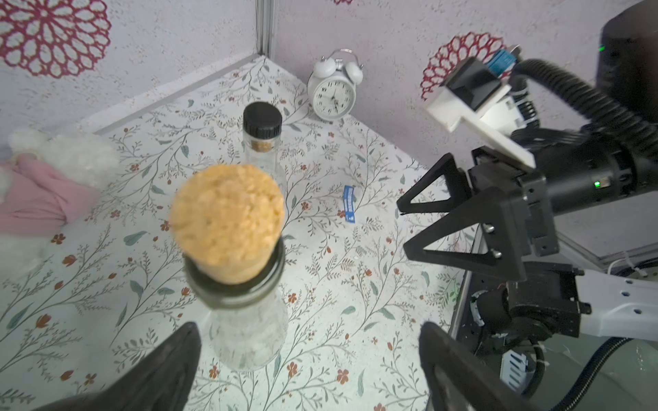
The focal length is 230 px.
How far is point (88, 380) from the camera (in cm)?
27.1
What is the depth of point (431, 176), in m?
0.266
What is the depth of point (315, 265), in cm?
39.1
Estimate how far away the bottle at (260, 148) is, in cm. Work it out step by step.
True size ≈ 2.7 cm
Opposite edges: (244, 149), (278, 147)
Apparent size = sqrt((278 - 244)^2 + (149 - 147)^2) = 34 px
Distance = focal length * true size / apparent size = 230 * 2.7 / 34 = 18.3 cm
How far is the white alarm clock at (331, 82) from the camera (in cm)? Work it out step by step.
True size ≈ 10.5 cm
Opposite edges: (310, 76), (355, 90)
Apparent size = sqrt((355 - 310)^2 + (90 - 76)^2) = 47 px
Distance = focal length * true size / apparent size = 230 * 10.5 / 47 = 51.4 cm
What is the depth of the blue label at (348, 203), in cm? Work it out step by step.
True size ≈ 7.1 cm
Opposite edges: (348, 185), (349, 222)
Apparent size = sqrt((349 - 348)^2 + (222 - 185)^2) = 37 px
Distance = focal length * true size / apparent size = 230 * 7.1 / 37 = 44.1 cm
